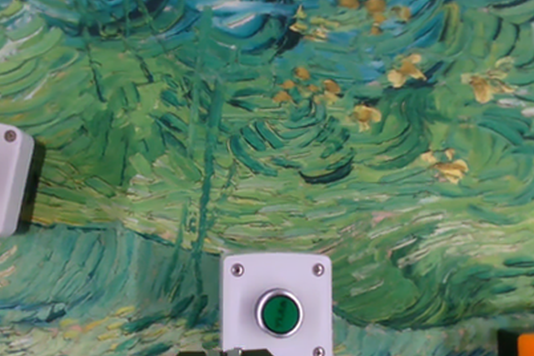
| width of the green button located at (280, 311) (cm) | 2 |
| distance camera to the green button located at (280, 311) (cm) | 37 |
